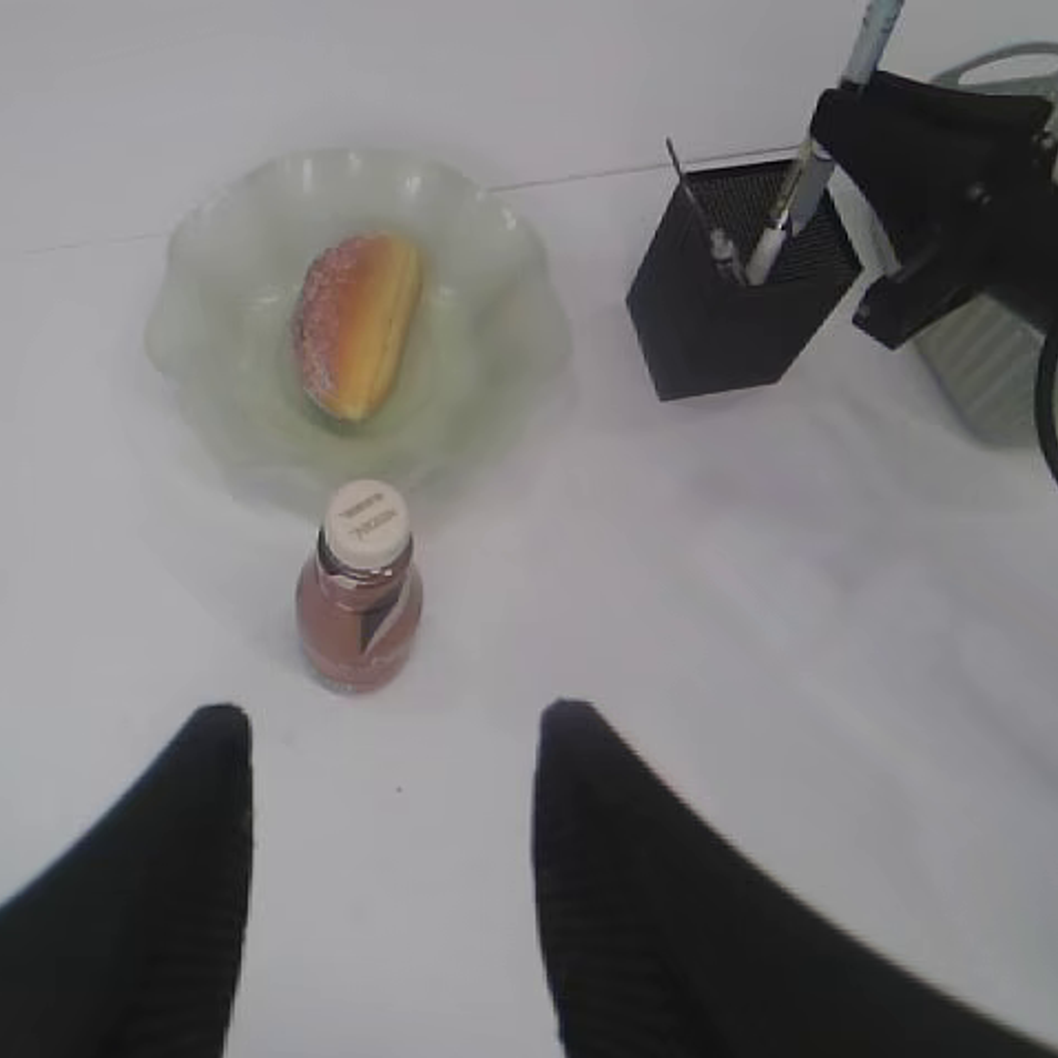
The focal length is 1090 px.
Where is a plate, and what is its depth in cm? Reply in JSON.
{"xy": [490, 333], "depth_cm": 60.8}
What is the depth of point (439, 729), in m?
0.53
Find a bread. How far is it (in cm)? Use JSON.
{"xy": [361, 286], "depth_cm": 56.6}
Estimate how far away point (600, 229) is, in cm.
66.4
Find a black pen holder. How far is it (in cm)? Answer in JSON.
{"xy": [716, 333], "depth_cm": 55.0}
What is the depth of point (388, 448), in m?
0.59
